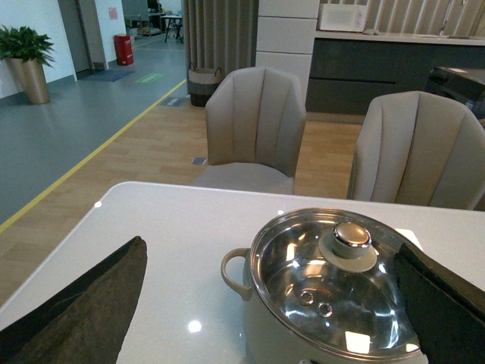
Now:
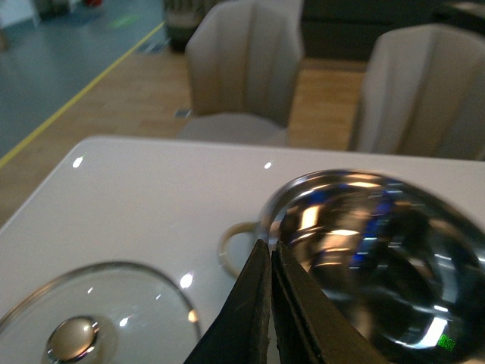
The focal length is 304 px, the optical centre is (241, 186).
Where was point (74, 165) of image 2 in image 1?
[107, 204]
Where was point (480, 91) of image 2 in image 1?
[462, 148]
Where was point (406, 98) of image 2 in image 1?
[397, 153]
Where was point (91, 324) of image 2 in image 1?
hidden
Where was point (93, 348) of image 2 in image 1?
hidden
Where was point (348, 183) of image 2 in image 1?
[321, 220]
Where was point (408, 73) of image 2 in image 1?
[398, 131]
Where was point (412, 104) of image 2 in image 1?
[403, 158]
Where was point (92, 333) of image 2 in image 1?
hidden
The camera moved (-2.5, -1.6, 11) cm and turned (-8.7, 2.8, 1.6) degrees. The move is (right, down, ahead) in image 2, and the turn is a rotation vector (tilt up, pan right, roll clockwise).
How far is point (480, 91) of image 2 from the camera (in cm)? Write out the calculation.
Match in image 1: (462, 148)
Lens distortion: small
With the camera's turn undone = (462, 148) rotated by (8.7, -2.8, -1.6) degrees = (445, 96)
Parallax in x = 445 − 480 = -35 px
Pixels from centre = 445 − 241 = 204 px
Depth = (focal length × move right − pixels from centre × move ahead) ÷ parallax = (304 × (-2.5) − 204 × 11) ÷ (-35) = (-760 − 2244) ÷ (-35) = -3004 ÷ (-35) = 85.8 cm
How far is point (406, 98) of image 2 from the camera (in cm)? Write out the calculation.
Match in image 1: (397, 153)
Lens distortion: small
With the camera's turn undone = (397, 153) rotated by (8.7, -2.8, -1.6) degrees = (381, 102)
Parallax in x = 381 − 406 = -25 px
Pixels from centre = 381 − 241 = 140 px
Depth = (focal length × move right − pixels from centre × move ahead) ÷ parallax = (304 × (-2.5) − 140 × 11) ÷ (-25) = (-760 − 1540) ÷ (-25) = -2300 ÷ (-25) = 92.0 cm
